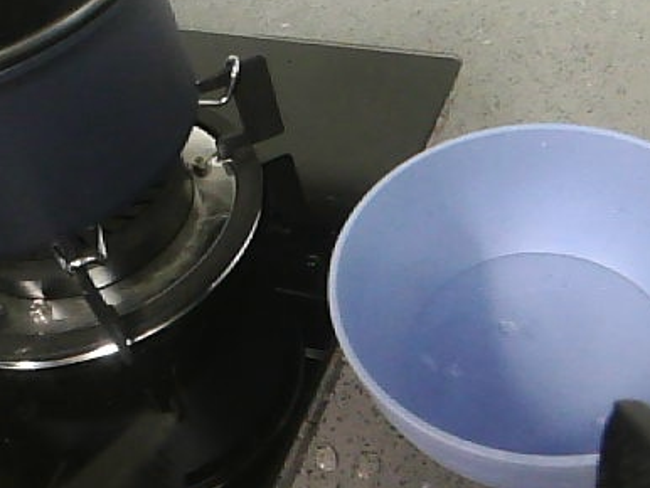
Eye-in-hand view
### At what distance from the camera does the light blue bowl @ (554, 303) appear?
In camera coordinates, the light blue bowl @ (554, 303) has a depth of 33.9cm.

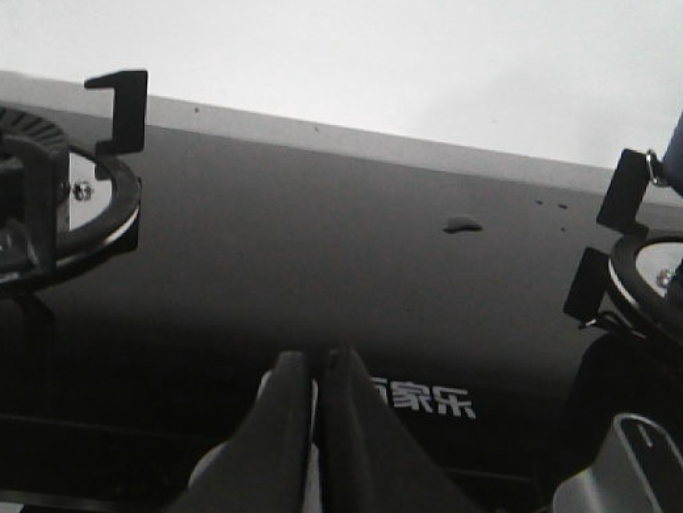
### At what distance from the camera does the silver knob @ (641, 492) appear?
In camera coordinates, the silver knob @ (641, 492) has a depth of 17.6cm.

